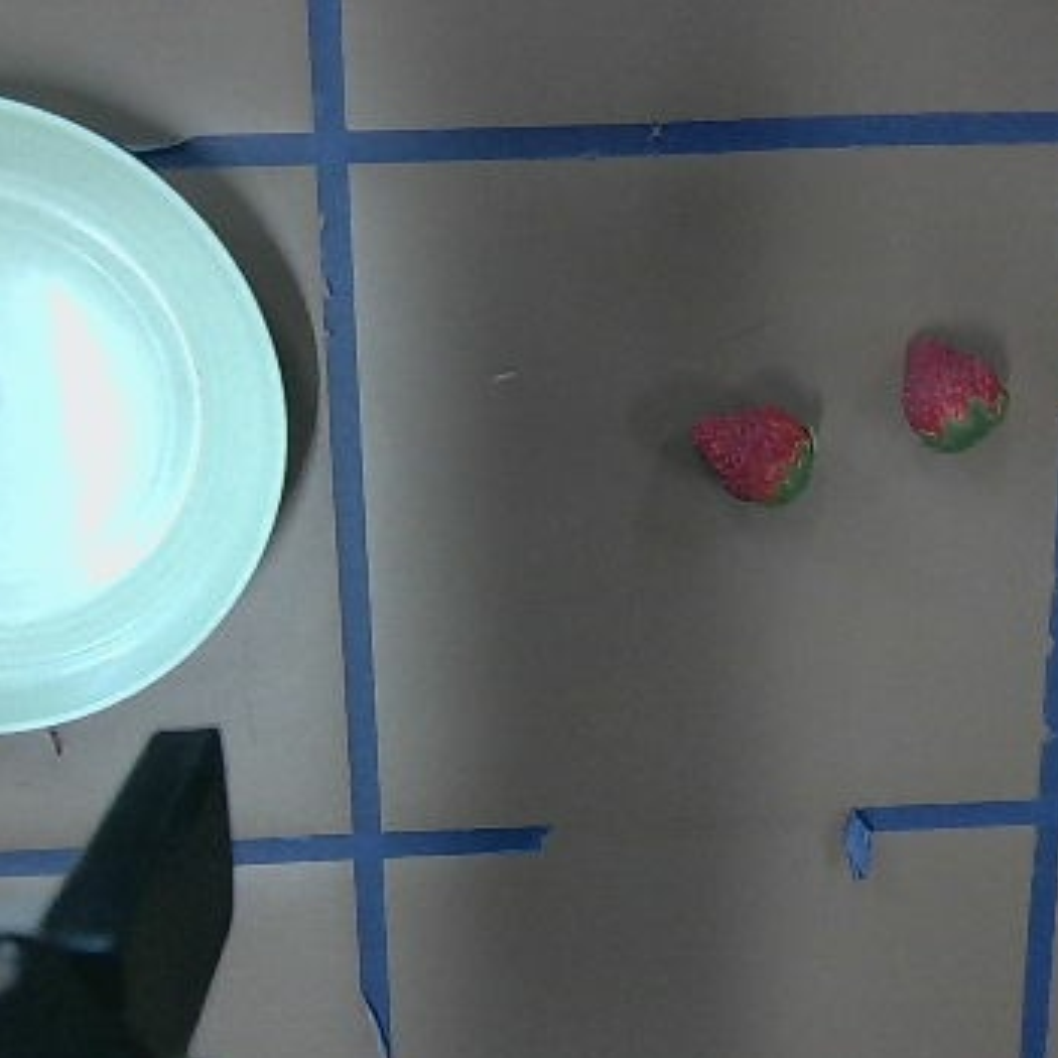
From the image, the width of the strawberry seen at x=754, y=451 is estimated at 1.3 inches.
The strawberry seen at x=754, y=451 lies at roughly 17.0 inches from the camera.
